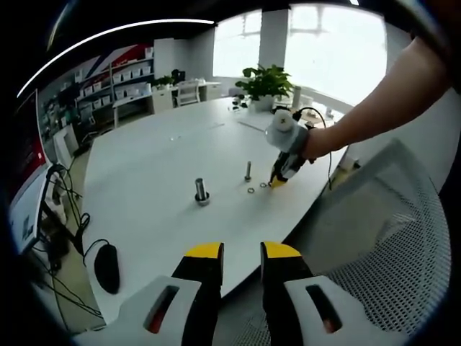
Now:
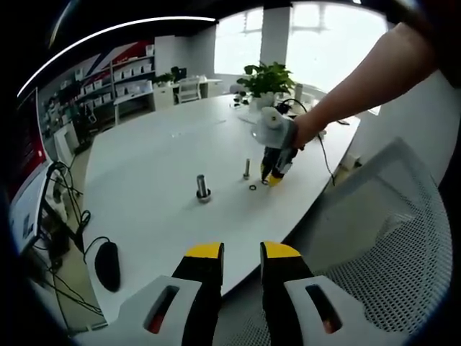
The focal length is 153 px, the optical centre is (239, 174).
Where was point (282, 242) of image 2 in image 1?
[283, 242]
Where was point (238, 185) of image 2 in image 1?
[238, 188]
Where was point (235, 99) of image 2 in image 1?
[233, 102]
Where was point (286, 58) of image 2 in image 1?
[284, 60]
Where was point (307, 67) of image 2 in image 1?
[306, 69]
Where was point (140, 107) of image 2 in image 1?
[139, 110]
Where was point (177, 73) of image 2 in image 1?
[176, 75]
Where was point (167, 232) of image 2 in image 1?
[167, 234]
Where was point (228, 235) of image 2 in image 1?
[228, 236]
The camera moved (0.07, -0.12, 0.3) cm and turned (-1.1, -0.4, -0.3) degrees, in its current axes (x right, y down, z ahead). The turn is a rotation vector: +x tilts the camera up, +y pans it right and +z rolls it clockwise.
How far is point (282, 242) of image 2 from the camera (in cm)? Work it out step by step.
In image 1: (283, 242)
Lens distortion: too large to triangulate
Depth ≈ 28.7 cm
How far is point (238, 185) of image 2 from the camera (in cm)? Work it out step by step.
In image 1: (238, 188)
Lens distortion: small
With the camera's turn undone = (238, 188) rotated by (1.1, 0.4, 0.3) degrees = (239, 185)
Shift in x = 239 - 238 = 1 px, too small to triangulate
Depth ≈ 40.3 cm
